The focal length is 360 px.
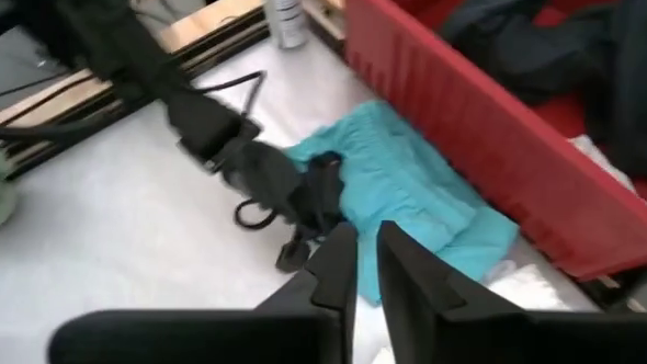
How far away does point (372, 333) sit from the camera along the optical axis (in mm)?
477

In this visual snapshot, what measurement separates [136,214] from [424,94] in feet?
1.584

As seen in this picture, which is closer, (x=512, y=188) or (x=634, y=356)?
(x=634, y=356)

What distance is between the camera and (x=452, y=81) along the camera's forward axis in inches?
15.19

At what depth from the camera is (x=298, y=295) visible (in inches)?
2.50

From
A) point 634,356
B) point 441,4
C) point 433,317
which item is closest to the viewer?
point 634,356

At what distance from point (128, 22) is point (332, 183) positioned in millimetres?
279

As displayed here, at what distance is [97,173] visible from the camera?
0.621m

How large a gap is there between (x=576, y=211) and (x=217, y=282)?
0.463 metres

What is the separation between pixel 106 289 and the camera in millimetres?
534

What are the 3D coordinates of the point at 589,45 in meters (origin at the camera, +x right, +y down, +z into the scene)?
(0.385, -0.197, 0.498)

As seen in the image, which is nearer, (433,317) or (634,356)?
(634,356)

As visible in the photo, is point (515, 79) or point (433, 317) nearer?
point (433, 317)

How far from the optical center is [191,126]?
0.392 meters

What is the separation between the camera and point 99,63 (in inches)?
14.93

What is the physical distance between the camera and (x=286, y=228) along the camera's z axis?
549mm

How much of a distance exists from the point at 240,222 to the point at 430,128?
31.9 centimetres

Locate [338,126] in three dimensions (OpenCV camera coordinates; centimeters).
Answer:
(2.4, -8.8, 56.8)

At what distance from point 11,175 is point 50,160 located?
0.060 meters

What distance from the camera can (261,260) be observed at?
0.531m

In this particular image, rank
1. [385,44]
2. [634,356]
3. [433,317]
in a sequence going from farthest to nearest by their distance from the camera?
1. [385,44]
2. [433,317]
3. [634,356]

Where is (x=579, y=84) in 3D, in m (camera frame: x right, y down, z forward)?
(0.396, -0.150, 0.535)

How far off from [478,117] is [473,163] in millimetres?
98
